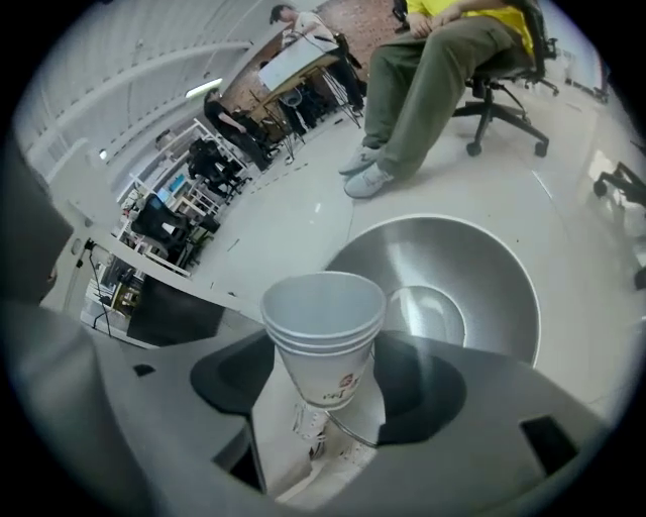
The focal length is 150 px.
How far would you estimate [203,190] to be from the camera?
268.9cm

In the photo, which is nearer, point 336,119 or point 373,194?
point 373,194

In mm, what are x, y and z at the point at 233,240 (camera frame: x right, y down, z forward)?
(-833, -144, 1319)

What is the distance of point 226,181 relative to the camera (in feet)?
7.21

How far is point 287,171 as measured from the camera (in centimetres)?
152.2

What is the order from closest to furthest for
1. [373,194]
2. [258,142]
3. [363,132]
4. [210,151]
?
[373,194] < [363,132] < [210,151] < [258,142]

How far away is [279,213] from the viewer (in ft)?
3.42

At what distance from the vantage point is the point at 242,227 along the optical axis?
4.435 ft

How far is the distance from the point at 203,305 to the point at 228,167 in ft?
8.92

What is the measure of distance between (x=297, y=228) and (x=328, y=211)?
0.639 feet

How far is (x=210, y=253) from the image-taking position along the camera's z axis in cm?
162.3

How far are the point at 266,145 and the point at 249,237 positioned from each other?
251.2cm

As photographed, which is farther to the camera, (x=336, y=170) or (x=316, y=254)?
(x=336, y=170)

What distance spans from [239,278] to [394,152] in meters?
1.03

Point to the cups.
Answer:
(323, 339)

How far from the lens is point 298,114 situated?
2.21 meters

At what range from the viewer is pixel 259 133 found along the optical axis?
7.260 feet

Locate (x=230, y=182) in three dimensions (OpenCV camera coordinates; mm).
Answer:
(-1655, -1338, 2369)
